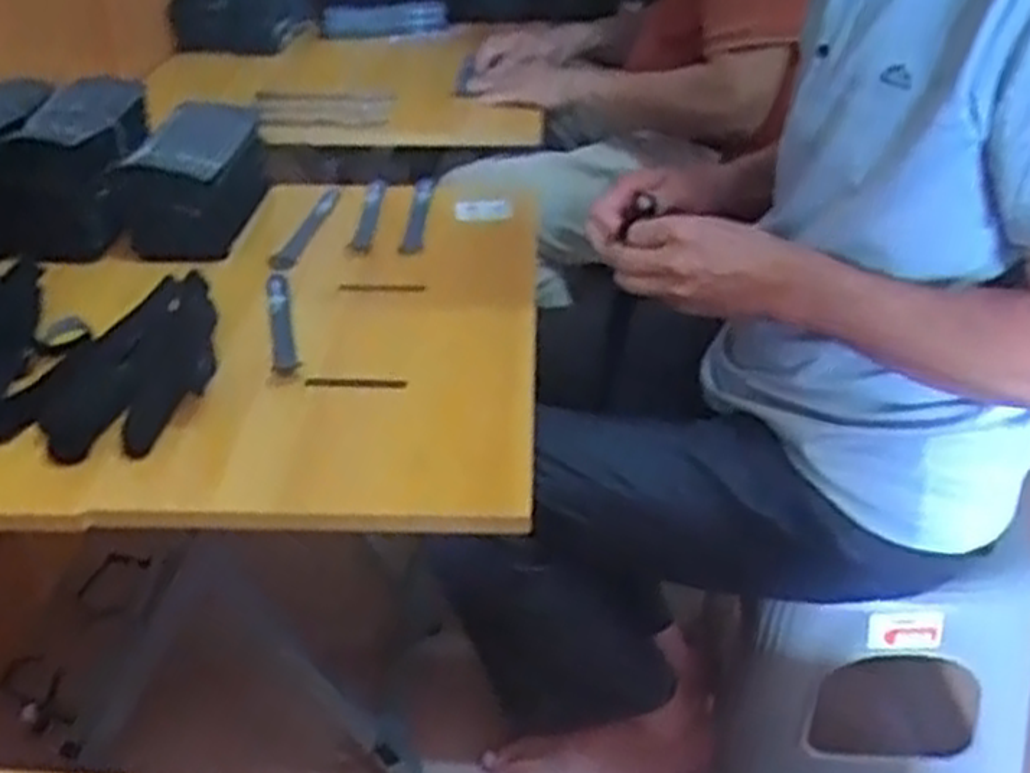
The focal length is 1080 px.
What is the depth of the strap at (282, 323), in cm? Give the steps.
Endpoints: (278, 272), (286, 375)
Actual size ≈ 9.0 cm
Apparent size = √((286 - 278)² + (375 - 272)²) = 103 px
Distance from the camera = focal length · actual size / apparent size = 1080 · 9.0 / 103 = 94.4 cm
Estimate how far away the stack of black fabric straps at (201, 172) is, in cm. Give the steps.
Endpoints: (191, 102), (191, 261)
Actual size ≈ 15.9 cm
Apparent size = 261 - 102 = 159 px
Distance from the camera = focal length · actual size / apparent size = 1080 · 15.9 / 159 = 108.0 cm
